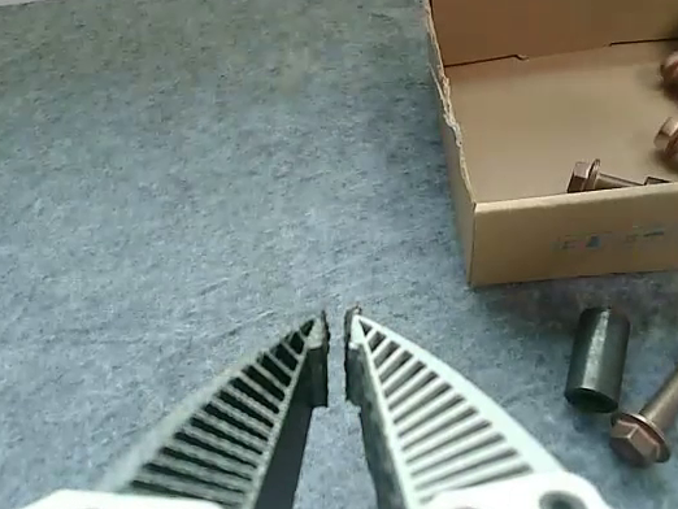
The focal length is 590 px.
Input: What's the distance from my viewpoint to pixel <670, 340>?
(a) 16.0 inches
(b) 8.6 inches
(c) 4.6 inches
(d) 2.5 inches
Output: b
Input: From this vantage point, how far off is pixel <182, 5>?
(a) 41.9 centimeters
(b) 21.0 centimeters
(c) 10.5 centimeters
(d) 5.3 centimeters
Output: a
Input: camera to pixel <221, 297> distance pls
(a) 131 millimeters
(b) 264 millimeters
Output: b
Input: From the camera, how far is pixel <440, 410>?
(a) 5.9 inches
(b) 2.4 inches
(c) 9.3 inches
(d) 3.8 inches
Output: d
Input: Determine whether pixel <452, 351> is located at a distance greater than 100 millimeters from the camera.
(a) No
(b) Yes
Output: b
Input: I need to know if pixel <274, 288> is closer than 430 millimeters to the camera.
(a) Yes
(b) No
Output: a
